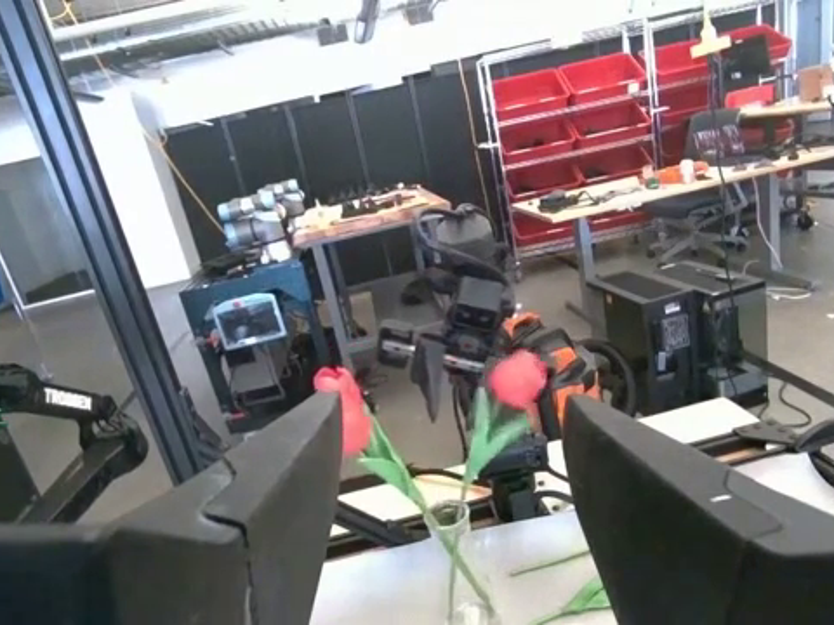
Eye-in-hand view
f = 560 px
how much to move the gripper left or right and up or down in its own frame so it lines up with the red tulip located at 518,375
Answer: The gripper should go 9.9 cm right and 19.1 cm down.
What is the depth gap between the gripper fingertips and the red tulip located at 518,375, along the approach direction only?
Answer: Approx. 39.3 cm.
